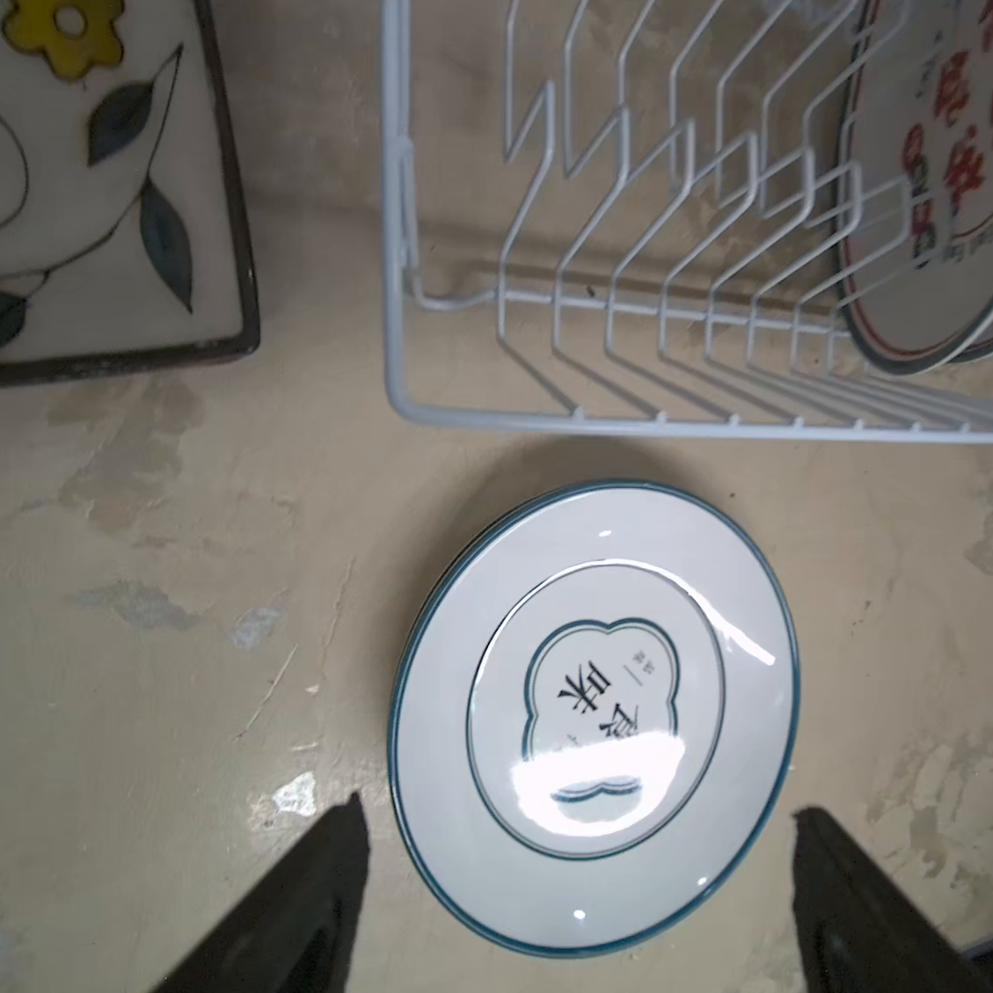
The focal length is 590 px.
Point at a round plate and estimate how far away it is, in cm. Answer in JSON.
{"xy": [596, 689], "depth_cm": 28.1}
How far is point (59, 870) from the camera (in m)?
0.219
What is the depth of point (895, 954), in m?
0.069
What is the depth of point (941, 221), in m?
0.250
